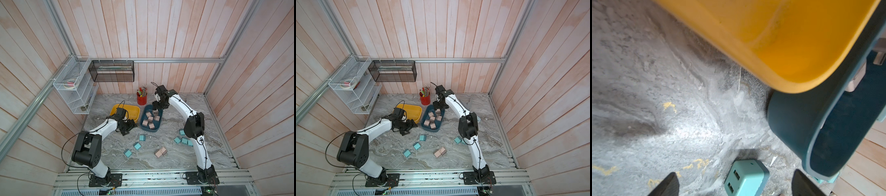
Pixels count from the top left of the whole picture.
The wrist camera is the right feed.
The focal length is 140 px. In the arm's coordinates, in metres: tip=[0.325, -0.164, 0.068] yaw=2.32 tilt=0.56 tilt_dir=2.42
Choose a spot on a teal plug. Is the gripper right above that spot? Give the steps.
Teal plug: pixel (746, 183)
Where the gripper would land: (707, 133)
Gap right in the image ≈ 0.033 m
Gap up in the image ≈ -0.063 m
Image right, in the arm's axes = (cos(yaw), sin(yaw)) = (cos(2.32), sin(2.32)) = (-0.681, 0.732)
Image up, in the arm's axes = (-sin(yaw), cos(yaw)) = (-0.732, -0.681)
Move = gap right × image right + gap up × image up = 0.033 × (-0.681, 0.732) + (-0.063) × (-0.732, -0.681) = (0.024, 0.067) m
New position = tip + move = (0.325, -0.164) + (0.024, 0.067) = (0.349, -0.097) m
Distance to move = √(0.024² + 0.067²) = 0.071 m
Lined up (within 0.02 m)? 0.071 ≥ 0.02, so no
